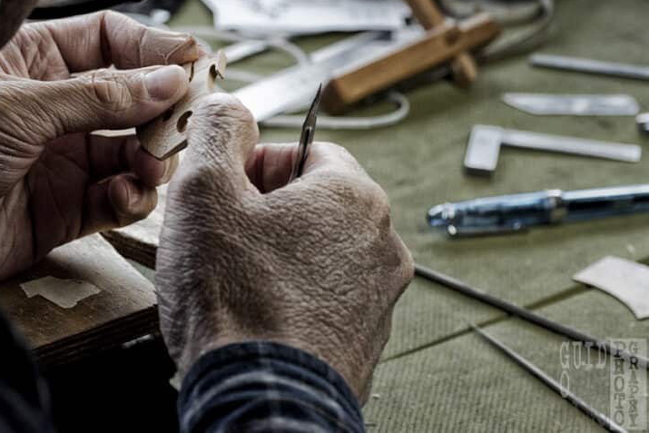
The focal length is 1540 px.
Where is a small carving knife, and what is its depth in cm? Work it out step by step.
Location: (306, 134)
Edge pixels: (290, 182), (321, 83)
Size in the image = √((321 − 290)² + (182 − 83)²) = 104 px
Physical size ≈ 4.6 cm
Distance = focal length × physical size / size in the image = 1540 × 4.6 / 104 = 68.1 cm
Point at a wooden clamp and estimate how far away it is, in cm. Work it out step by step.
Location: (408, 60)
Edge pixels: (323, 101), (496, 21)
Size in the image = √((496 − 323)² + (101 − 21)²) = 191 px
Physical size ≈ 12.3 cm
Distance = focal length × physical size / size in the image = 1540 × 12.3 / 191 = 99.2 cm
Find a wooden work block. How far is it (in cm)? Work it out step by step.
Location: (79, 302)
Edge pixels: (4, 309), (153, 294)
Size in the image = √((153 − 4)² + (309 − 294)²) = 150 px
Physical size ≈ 6.8 cm
Distance = focal length × physical size / size in the image = 1540 × 6.8 / 150 = 69.8 cm
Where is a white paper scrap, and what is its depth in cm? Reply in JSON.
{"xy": [286, 2], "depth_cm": 111.3}
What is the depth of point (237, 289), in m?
0.63
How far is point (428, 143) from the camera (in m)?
0.93
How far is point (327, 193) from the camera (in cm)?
65.9
